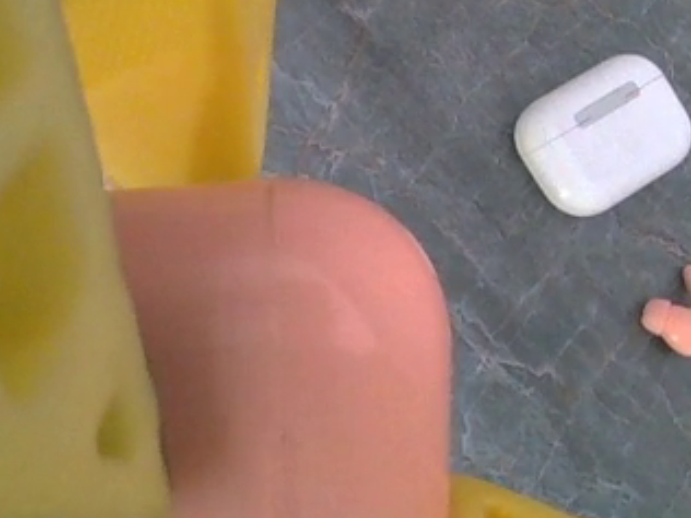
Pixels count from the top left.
What's the z-distance of the coral-pink charging case at (272,407) from the camera (centimeters)? Approximately 6.7 centimeters.
How far away from the viewer does pixel (678,248) sit (centimeters)? Approximately 32.4 centimeters.
How far back from the lens is pixel (302,484) (centimeters)? Approximately 6.9 centimeters.
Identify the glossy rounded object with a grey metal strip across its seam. It looks like a white earbud charging case.
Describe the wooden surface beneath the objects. Not wooden; it's grey and stone-look with pale veins.
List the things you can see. White case, pink case, pink earbud, yellow gripper parts, grey stone-look surface.
How far are the coral-pink charging case at (272,407) and pixel (552,300) from each other (centimeters)? Approximately 25.5 centimeters.
